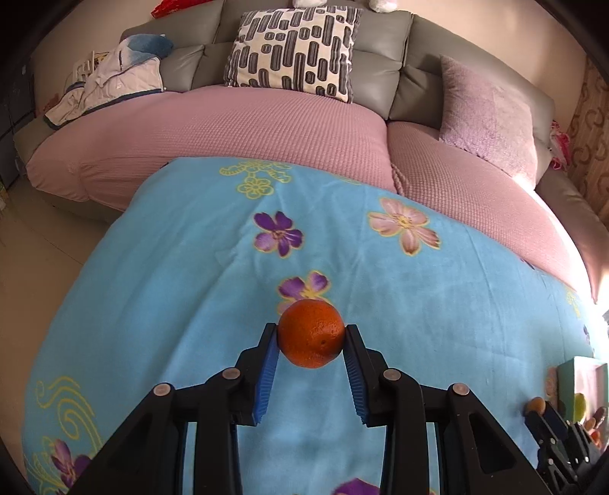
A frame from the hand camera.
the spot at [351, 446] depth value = 4 in
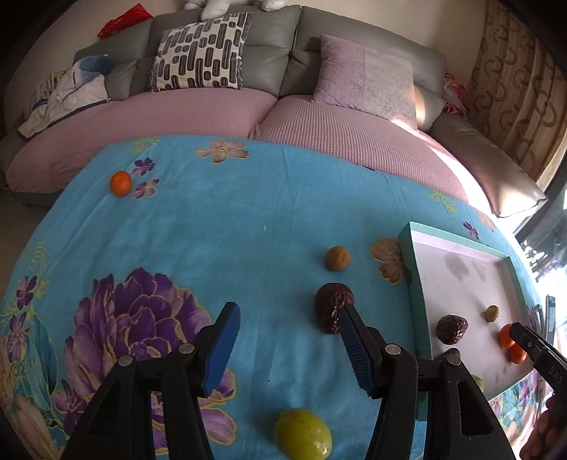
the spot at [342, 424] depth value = 5 in
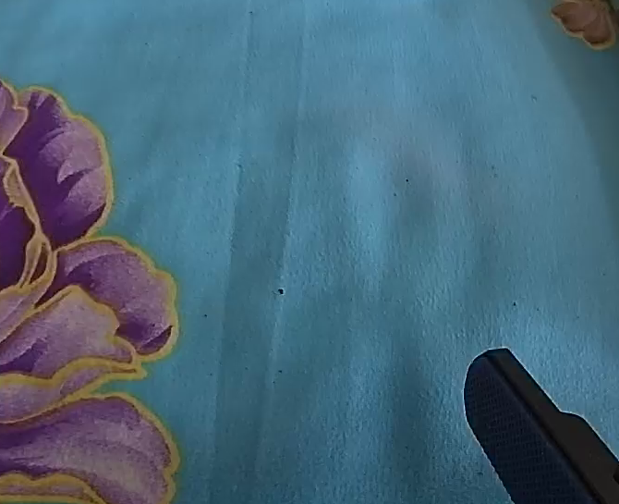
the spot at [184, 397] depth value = 5 in
